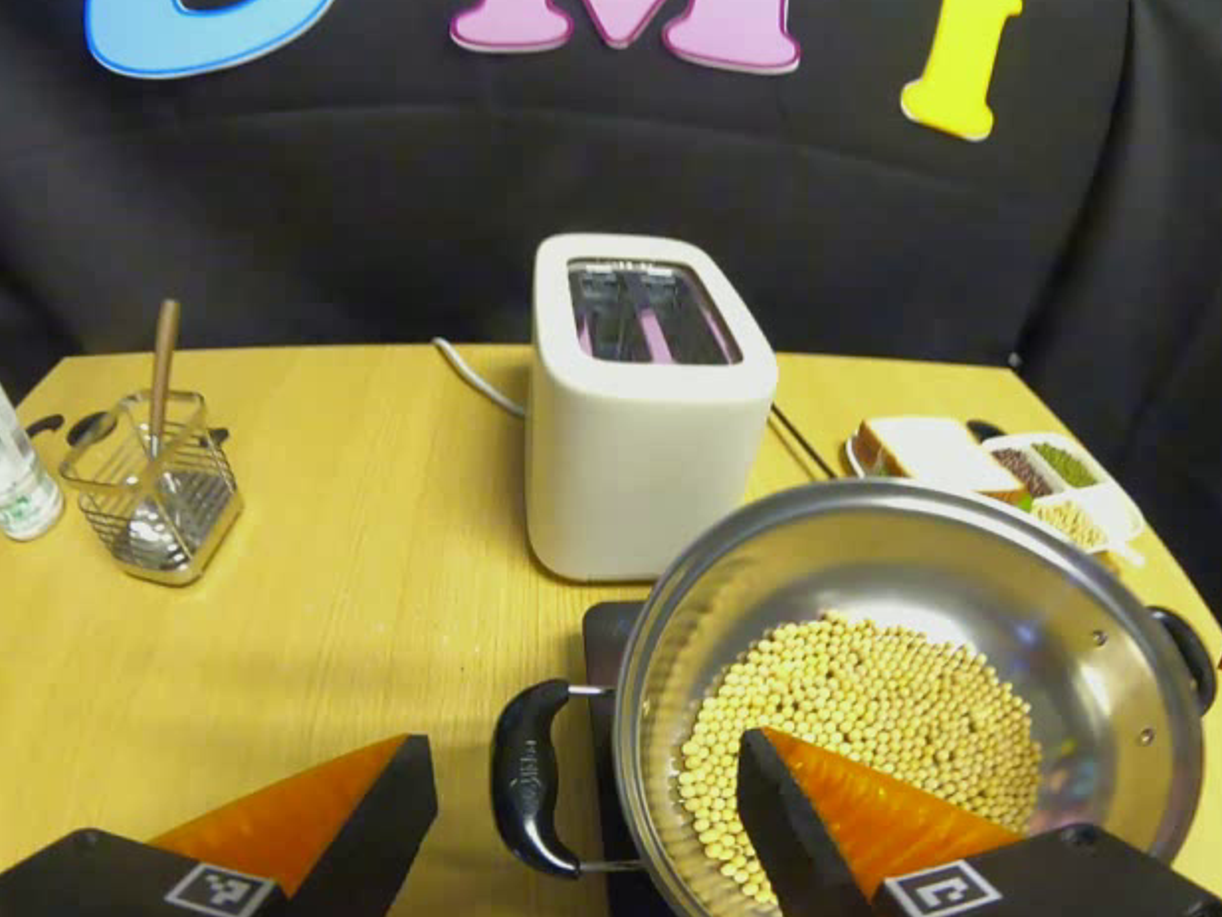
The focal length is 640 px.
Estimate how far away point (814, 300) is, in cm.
77.9
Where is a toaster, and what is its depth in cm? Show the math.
Position in the image: (646, 407)
Edges: (528, 403), (767, 416)
Size in pixels = √((767 − 528)² + (416 − 403)²) = 239 px
True size ≈ 11.5 cm
Distance = focal length × true size ÷ size in pixels = 640 × 11.5 ÷ 239 = 30.8 cm
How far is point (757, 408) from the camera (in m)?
0.300
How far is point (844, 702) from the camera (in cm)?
26.1
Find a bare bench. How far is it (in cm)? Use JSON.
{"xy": [111, 684], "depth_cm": 24.3}
